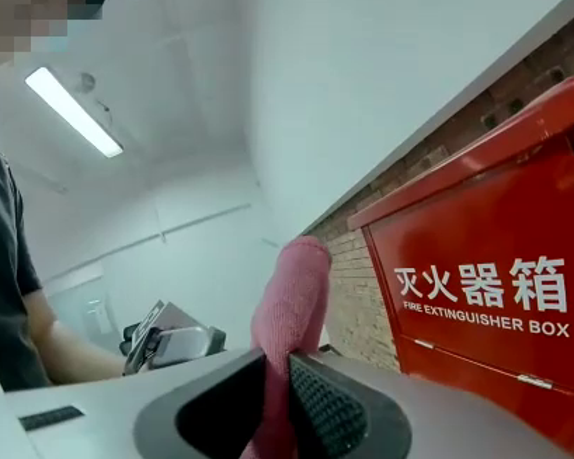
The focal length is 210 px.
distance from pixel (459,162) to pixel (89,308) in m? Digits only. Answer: 3.65
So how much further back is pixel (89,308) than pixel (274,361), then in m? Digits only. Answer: 2.03
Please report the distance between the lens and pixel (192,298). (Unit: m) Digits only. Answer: 2.41
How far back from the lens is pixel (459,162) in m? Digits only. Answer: 0.15
